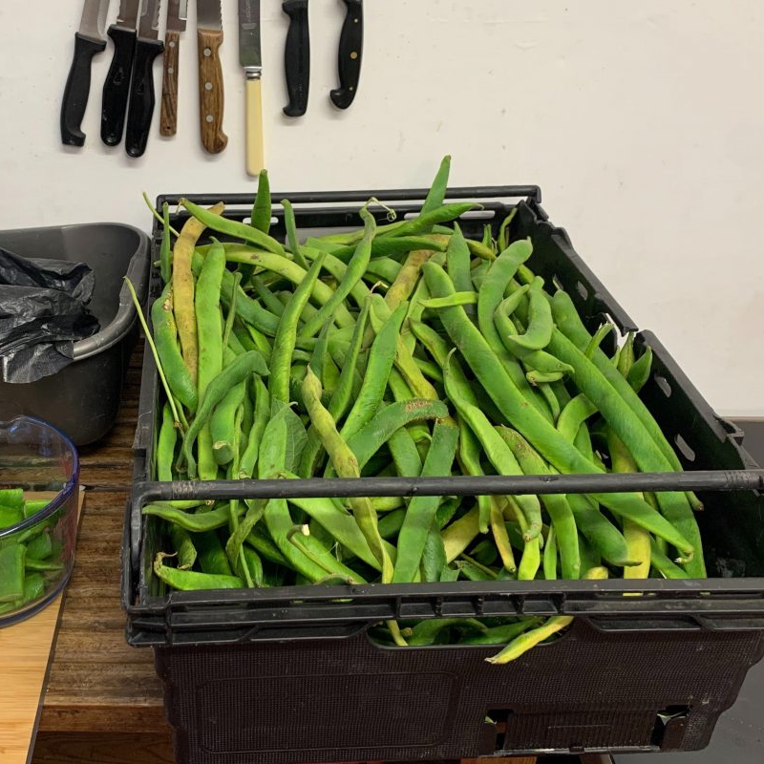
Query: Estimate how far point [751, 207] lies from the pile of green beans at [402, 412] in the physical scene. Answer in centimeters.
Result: 57.1 centimeters
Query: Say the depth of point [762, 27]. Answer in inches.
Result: 38.9 inches
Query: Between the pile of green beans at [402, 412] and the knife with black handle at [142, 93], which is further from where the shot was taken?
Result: The knife with black handle
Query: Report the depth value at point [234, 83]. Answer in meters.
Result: 1.022 meters
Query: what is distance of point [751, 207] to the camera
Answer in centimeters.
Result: 107.8 centimeters
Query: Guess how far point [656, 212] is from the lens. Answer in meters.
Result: 1.085 meters
